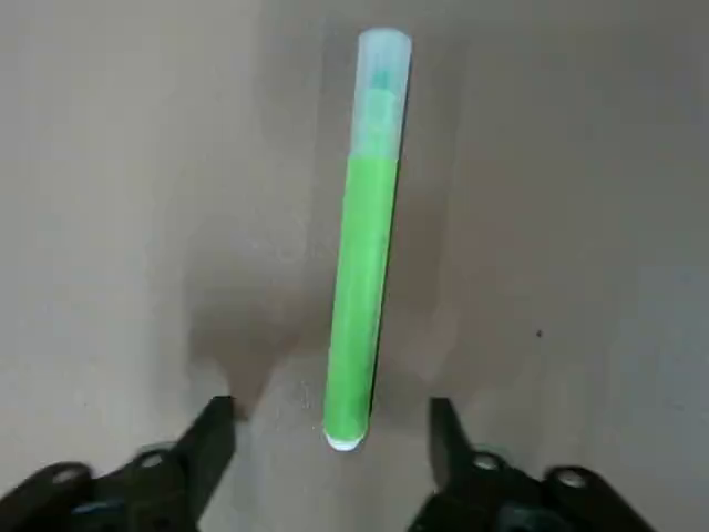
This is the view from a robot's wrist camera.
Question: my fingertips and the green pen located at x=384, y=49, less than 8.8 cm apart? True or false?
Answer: false

